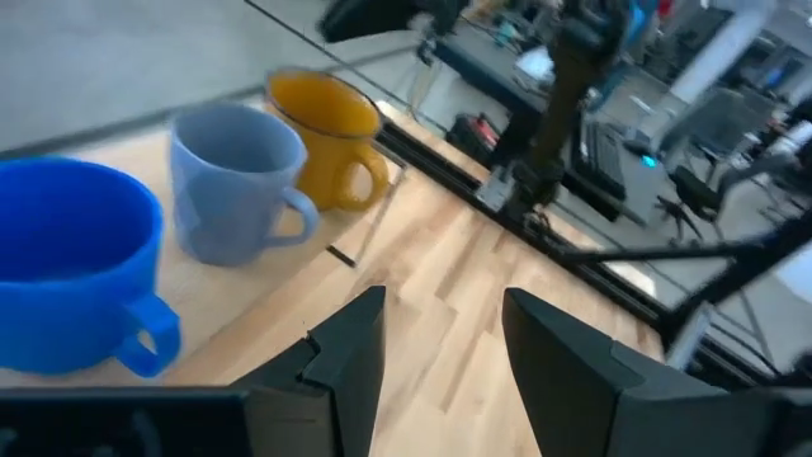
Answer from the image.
Under 600 mm from my fingertips to the blue mug?
Yep
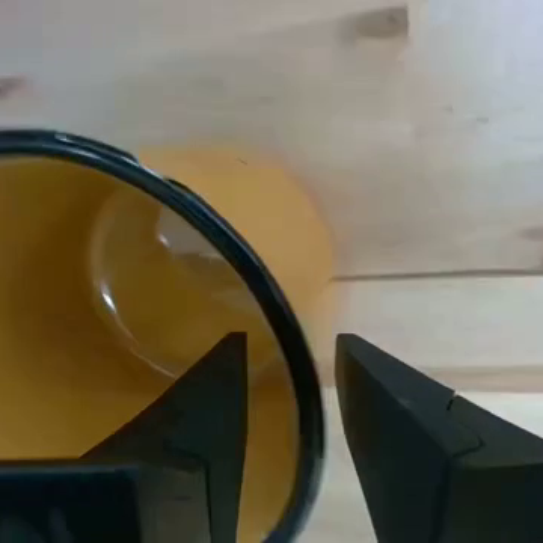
Under 200 mm from my fingertips to the yellow mug at pixel (79, 302)?
Yep
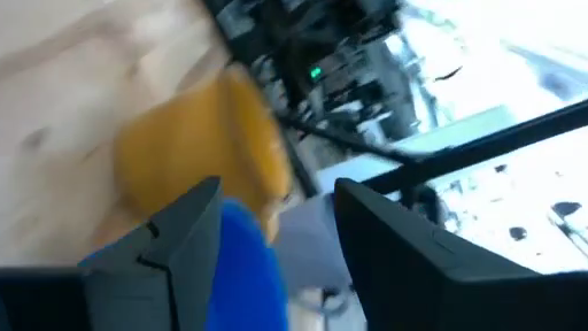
Under 80 mm from my fingertips to the blue mug at pixel (248, 255)?
Nope
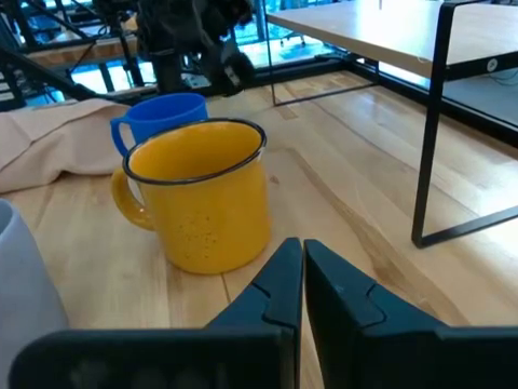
Under 300 mm from my fingertips to the shelf legs?
Yep
